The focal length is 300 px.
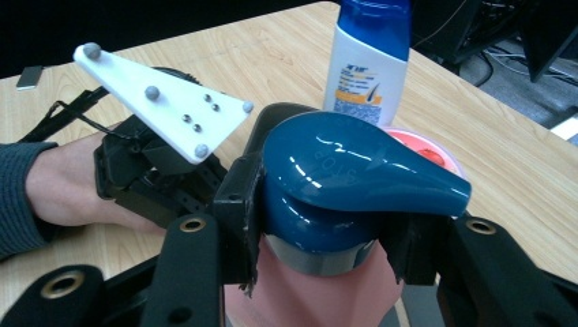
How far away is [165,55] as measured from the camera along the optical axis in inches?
17.25

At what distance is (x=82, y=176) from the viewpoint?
0.200 m

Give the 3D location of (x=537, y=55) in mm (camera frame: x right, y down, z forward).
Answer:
(1150, -499, 1357)

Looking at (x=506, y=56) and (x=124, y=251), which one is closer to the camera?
(x=124, y=251)

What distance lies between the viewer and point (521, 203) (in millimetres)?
290

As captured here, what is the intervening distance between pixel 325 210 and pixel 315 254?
0.044 ft

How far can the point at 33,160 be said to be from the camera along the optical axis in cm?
20.4

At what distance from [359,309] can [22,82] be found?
493mm

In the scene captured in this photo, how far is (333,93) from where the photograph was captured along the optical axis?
0.229 m

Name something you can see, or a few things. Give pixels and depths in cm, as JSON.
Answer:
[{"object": "pink pump bottle", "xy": [321, 297], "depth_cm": 9.3}, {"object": "blue pump cap", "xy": [341, 184], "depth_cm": 7.4}]

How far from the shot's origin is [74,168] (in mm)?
202

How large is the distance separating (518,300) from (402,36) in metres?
0.182

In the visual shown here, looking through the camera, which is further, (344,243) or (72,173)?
(72,173)

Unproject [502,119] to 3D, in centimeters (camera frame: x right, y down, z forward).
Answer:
(27.1, -5.6, 37.3)

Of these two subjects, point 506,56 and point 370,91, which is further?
point 506,56

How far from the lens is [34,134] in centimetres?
23.3

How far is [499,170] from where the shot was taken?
317 mm

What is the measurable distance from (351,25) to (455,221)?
158mm
